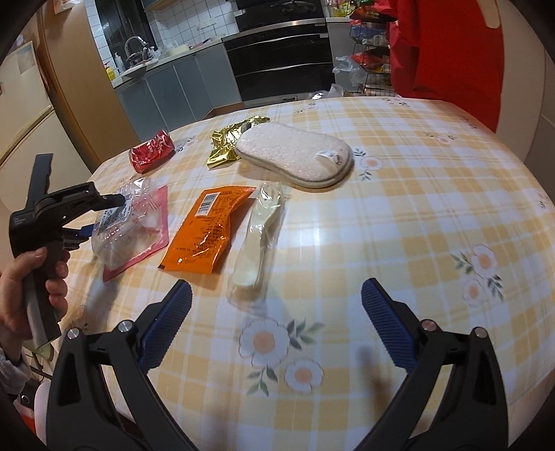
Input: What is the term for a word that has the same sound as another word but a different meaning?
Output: Such a word is called a homophone.
Input: Determine whether pixel <251, 229> or pixel <321, 165> is closer to the camera.
Output: pixel <251, 229>
Input: How far away from the viewer does pixel <239, 364> sit? Say it as you would aloud.
Output: thirteen centimetres
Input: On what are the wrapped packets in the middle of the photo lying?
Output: The packets are lying on the table with the floral pattern.
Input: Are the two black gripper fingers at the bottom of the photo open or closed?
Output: They are open.
Input: Compared with pixel <121, 235>, is pixel <411, 345> farther from the camera? Reply YES or NO.
Output: NO
Input: How far away from the viewer does pixel <245, 373> sit? Say it as you would aloud.
Output: thirteen centimetres
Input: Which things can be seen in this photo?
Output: The photo shows several wrapped packets on a table with a floral pattern, two black gripper fingers, another black gripper at the left, and kitchen cabinets in the background.
